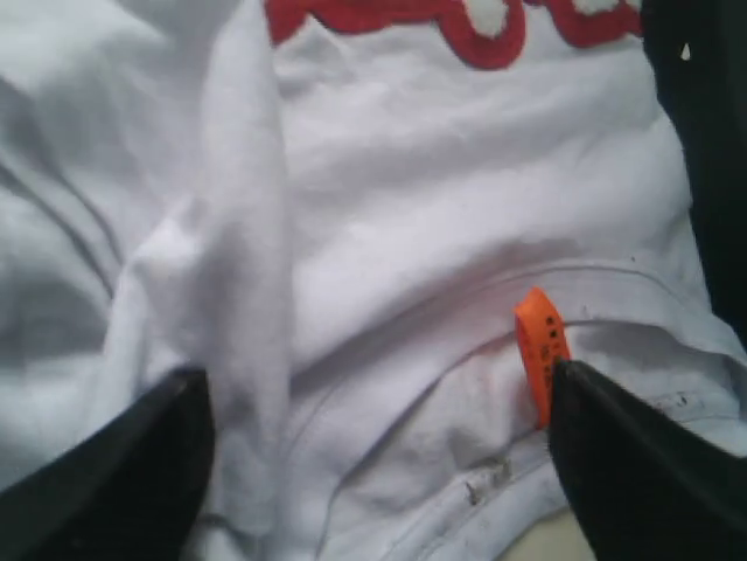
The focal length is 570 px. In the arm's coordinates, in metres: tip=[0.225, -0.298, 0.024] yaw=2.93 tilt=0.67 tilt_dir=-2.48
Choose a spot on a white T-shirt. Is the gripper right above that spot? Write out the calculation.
White T-shirt: pixel (467, 198)
Spot straight below the gripper: (328, 395)
Offset right in the picture ~ 0.045 m
Offset up in the picture ~ 0.056 m
Picture right, in the arm's axes = (cos(yaw), sin(yaw)) = (cos(2.93), sin(2.93)) = (-0.978, 0.210)
Picture up, in the arm's axes = (-sin(yaw), cos(yaw)) = (-0.210, -0.978)
Move = offset right * picture right + offset up * picture up = 0.045 * (-0.978, 0.210) + 0.056 * (-0.210, -0.978) = (-0.056, -0.045) m
Target = tip + move = (0.225, -0.298) + (-0.056, -0.045) = (0.169, -0.343) m
Length of the move = sqrt((-0.056)**2 + (-0.045)**2) = 0.072 m
Lined up (within 0.02 m)? 0.072 >= 0.02, so no
